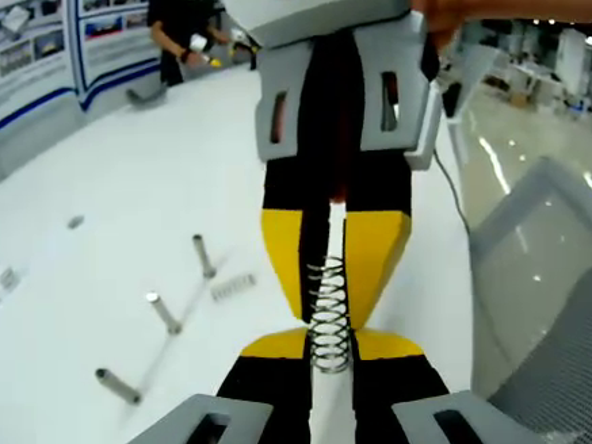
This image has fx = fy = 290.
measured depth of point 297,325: 266 mm
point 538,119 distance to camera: 3104 mm
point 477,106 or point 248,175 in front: Point 248,175
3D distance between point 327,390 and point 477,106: 4497 mm
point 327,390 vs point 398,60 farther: Point 327,390
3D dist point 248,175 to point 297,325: 299 mm
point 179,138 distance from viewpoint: 636 mm
